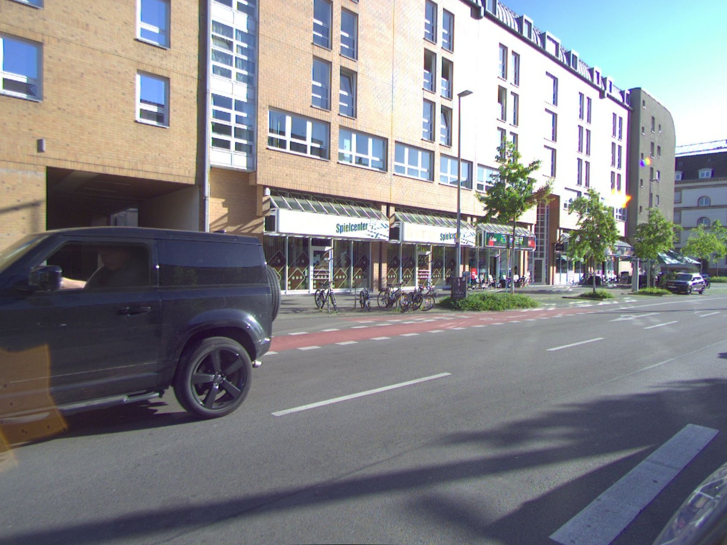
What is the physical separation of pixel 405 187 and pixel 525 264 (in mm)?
15085

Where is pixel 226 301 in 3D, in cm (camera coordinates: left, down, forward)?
(144, 29, 468)

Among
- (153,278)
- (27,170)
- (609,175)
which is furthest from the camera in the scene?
(609,175)

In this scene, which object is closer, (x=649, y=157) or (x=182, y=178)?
(x=182, y=178)

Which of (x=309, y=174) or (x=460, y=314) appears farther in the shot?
(x=309, y=174)

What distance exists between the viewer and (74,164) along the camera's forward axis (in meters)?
14.2

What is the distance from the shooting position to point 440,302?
19096mm

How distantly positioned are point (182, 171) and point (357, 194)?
8.70 metres

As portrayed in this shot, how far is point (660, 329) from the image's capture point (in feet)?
39.3

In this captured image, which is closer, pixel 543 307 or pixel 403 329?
pixel 403 329

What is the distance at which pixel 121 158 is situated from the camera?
49.7 ft

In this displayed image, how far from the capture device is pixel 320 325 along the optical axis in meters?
12.1

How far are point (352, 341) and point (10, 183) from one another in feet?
38.1

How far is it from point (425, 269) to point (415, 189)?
486 centimetres

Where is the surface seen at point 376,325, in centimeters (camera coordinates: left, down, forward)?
(-36, 138, 1215)

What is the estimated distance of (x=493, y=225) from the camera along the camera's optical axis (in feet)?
99.9

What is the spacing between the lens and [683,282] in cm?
3520

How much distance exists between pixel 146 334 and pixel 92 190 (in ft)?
61.2

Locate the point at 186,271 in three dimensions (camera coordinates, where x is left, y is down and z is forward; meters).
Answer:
(1.82, -0.01, 4.57)

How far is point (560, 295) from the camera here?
26514 mm

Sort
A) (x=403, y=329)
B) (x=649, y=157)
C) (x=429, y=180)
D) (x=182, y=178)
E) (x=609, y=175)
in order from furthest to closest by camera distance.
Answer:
(x=649, y=157) → (x=609, y=175) → (x=429, y=180) → (x=182, y=178) → (x=403, y=329)

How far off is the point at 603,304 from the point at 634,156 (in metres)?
34.0

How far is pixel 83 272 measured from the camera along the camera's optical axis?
3742mm
